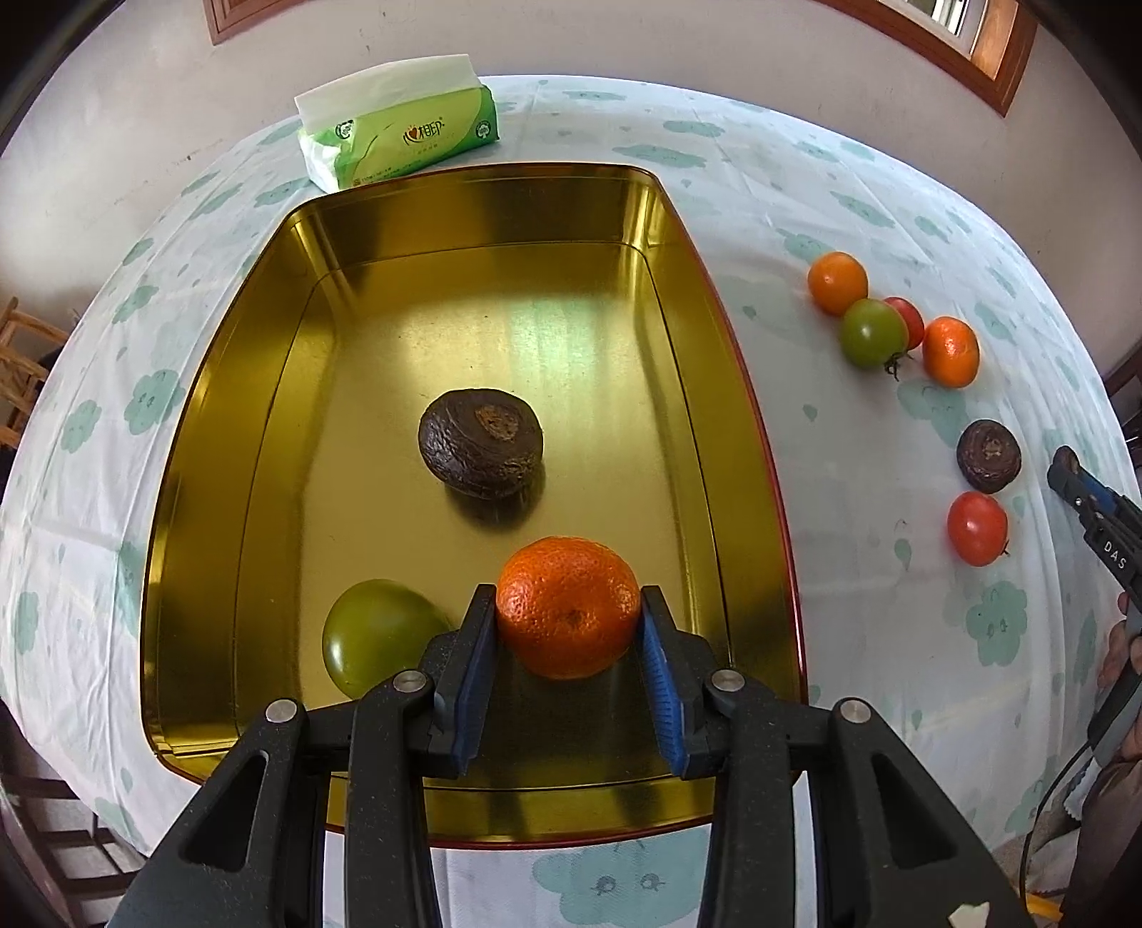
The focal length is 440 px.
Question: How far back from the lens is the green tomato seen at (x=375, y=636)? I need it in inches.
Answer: about 3.8 inches

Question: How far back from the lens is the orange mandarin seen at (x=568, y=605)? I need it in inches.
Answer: about 3.9 inches

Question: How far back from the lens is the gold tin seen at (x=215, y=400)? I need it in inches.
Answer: about 4.7 inches

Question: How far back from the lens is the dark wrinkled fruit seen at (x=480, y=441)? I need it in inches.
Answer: about 4.9 inches

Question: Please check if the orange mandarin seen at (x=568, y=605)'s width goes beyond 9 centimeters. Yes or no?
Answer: no

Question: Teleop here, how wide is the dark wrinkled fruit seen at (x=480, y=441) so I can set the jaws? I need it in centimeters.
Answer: about 3.9 centimeters

